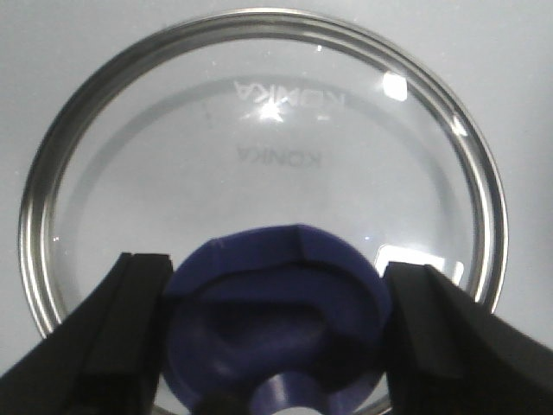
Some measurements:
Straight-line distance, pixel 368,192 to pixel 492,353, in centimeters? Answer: 10 cm
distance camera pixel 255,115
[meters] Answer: 0.16 m
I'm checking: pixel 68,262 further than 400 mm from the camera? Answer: no
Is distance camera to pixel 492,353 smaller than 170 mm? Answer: yes
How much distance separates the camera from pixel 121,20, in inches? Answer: 6 in
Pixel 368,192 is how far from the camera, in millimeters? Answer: 169 mm
